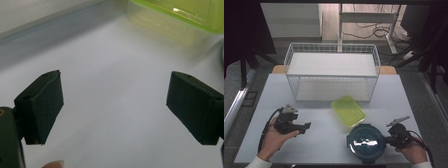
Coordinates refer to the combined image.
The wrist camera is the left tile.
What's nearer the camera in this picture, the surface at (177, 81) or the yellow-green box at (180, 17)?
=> surface at (177, 81)
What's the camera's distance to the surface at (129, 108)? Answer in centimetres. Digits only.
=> 20.1
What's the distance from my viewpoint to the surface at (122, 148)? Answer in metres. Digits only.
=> 0.180
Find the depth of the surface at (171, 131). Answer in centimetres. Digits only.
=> 19.9
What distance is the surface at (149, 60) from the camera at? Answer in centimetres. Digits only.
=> 23.8
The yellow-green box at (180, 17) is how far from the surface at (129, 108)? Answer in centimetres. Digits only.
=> 14.3
